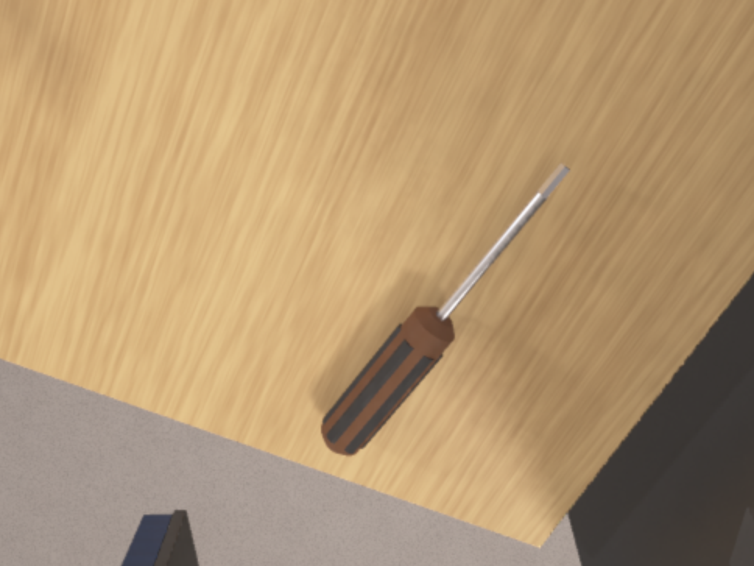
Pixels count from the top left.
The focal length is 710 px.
**Question:** If you want to line up with the screwdriver, is it a left or a right move? Tell me briefly.
**Answer:** The lateral correction needed for the screwdriver is to the left.

**Question:** If you want to line up with the spot at (x=69, y=75), is it a left or a right move? Tell me briefly.
**Answer:** The lateral correction needed for the spot at (x=69, y=75) is to the left.

**Question:** If you want to line up with the spot at (x=240, y=180), is it a left or a right move? Tell me briefly.
**Answer:** The lateral correction needed for the spot at (x=240, y=180) is to the left.

**Question:** From the tips of the fingers, how far forward along the approach axis is the screwdriver? Tell me briefly.
**Answer:** The remaining forward travel before the fingers are even with the screwdriver is 7.1 cm.

